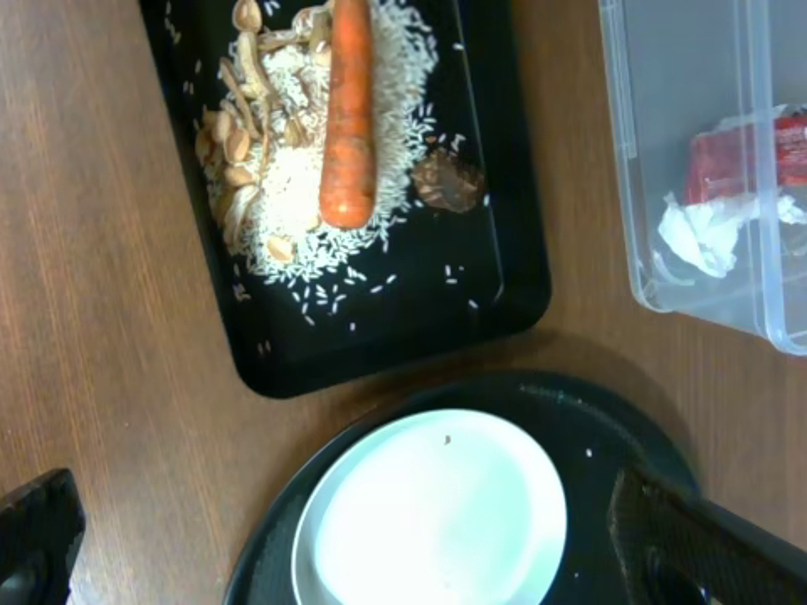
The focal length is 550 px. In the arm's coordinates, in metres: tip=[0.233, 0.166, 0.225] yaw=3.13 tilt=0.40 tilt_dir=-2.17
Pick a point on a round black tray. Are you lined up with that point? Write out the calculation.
Round black tray: at (594, 434)
Where the gripper would land: (259, 310)
Offset right in the picture ≈ 0.232 m
Offset up in the picture ≈ -0.092 m
Picture right, in the arm's axes = (cos(yaw), sin(yaw)) = (cos(3.13), sin(3.13)) = (-1.000, 0.012)
Picture up, in the arm's axes = (-sin(yaw), cos(yaw)) = (-0.012, -1.000)
Move = offset right × picture right + offset up × picture up = 0.232 × (-1.000, 0.012) + (-0.092) × (-0.012, -1.000) = (-0.231, 0.095) m
Target = tip + move = (0.233, 0.166) + (-0.231, 0.095) = (0.002, 0.261) m
Length of the move = √((-0.231)² + 0.095²) = 0.250 m
Lined up (within 0.02 m)? 0.250 ≥ 0.02, so no
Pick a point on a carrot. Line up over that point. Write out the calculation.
Carrot: at (347, 182)
Where the gripper would land: (259, 310)
Offset right in the picture ≈ 0.042 m
Offset up in the picture ≈ 0.071 m
Picture right, in the arm's axes = (cos(yaw), sin(yaw)) = (cos(3.13), sin(3.13)) = (-1.000, 0.012)
Picture up, in the arm's axes = (-sin(yaw), cos(yaw)) = (-0.012, -1.000)
Move = offset right × picture right + offset up × picture up = 0.042 × (-1.000, 0.012) + 0.071 × (-0.012, -1.000) = (-0.043, -0.070) m
Target = tip + move = (0.233, 0.166) + (-0.043, -0.070) = (0.190, 0.096) m
Length of the move = √((-0.043)² + (-0.070)²) = 0.082 m
Lined up before moving (within 0.02 m)? 0.082 ≥ 0.02, so no
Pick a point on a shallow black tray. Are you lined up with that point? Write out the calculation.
Shallow black tray: at (419, 321)
Where the gripper would land: (259, 310)
Offset right in the picture ≈ 0.099 m
Offset up in the picture ≈ -0.009 m
Picture right, in the arm's axes = (cos(yaw), sin(yaw)) = (cos(3.13), sin(3.13)) = (-1.000, 0.012)
Picture up, in the arm's axes = (-sin(yaw), cos(yaw)) = (-0.012, -1.000)
Move = offset right × picture right + offset up × picture up = 0.099 × (-1.000, 0.012) + (-0.009) × (-0.012, -1.000) = (-0.099, 0.010) m
Target = tip + move = (0.233, 0.166) + (-0.099, 0.010) = (0.134, 0.176) m
Length of the move = √((-0.099)² + 0.010²) = 0.100 m
Lined up (within 0.02 m)? 0.100 ≥ 0.02, so no
